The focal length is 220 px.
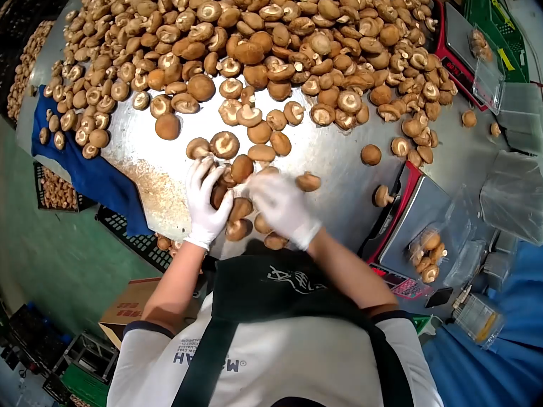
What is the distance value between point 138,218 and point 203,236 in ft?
0.674

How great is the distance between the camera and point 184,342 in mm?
195

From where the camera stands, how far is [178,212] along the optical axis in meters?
0.462

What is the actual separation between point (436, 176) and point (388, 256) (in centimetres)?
28.8

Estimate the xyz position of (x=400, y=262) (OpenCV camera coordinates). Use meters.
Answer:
(0.294, 0.135, 0.422)

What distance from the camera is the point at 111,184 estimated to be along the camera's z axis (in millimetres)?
424

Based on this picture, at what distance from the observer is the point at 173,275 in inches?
14.12

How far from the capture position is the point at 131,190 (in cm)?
43.5

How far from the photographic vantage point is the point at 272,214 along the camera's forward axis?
1.156 feet

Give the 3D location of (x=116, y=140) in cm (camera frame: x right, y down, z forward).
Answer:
(-36.5, -14.8, 40.1)

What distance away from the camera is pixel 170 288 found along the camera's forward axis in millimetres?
346

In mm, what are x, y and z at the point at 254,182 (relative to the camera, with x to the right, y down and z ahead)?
(-29, -35, 367)

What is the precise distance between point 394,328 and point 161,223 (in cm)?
51.2

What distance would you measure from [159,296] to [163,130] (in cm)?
32.3

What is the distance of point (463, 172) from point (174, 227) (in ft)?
2.727

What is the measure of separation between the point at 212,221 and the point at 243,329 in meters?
0.211

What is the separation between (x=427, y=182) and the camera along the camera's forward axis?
1.253 feet

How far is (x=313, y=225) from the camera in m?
0.367
